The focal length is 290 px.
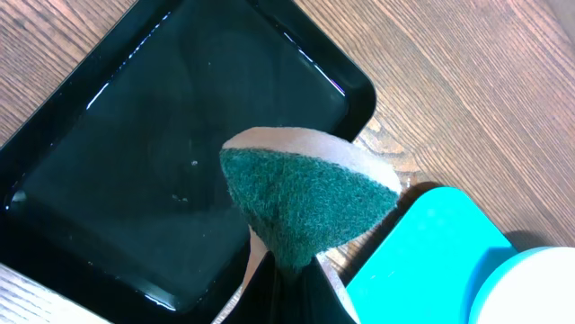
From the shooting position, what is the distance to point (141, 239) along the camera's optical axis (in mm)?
247

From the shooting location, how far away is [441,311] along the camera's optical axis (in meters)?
0.336

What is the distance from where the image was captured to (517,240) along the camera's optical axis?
360 mm

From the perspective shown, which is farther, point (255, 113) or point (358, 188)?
point (255, 113)

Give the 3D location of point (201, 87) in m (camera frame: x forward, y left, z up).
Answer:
(0.249, 0.074, 0.064)

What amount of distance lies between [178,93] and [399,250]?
0.271 metres

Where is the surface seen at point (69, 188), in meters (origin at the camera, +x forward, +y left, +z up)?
(0.229, 0.173, -0.020)

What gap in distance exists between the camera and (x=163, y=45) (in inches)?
9.36

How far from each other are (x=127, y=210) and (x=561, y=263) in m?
0.475

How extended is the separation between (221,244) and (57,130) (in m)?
0.157

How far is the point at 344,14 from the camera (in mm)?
280

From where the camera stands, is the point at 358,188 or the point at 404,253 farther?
the point at 404,253

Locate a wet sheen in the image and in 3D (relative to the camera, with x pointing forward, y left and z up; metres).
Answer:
(135, 154), at (0.240, 0.126, 0.007)

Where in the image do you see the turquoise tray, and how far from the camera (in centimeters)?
[422,261], 32.3 centimeters

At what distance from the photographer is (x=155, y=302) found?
0.253m

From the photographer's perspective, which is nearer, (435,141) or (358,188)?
(358,188)

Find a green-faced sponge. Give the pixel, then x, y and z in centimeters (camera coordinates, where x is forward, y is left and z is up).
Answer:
(305,202), at (7.8, -0.5, -1.1)

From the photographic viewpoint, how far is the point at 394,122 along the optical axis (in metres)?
0.303

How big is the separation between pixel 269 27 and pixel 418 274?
11.82 inches

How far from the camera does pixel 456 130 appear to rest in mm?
324
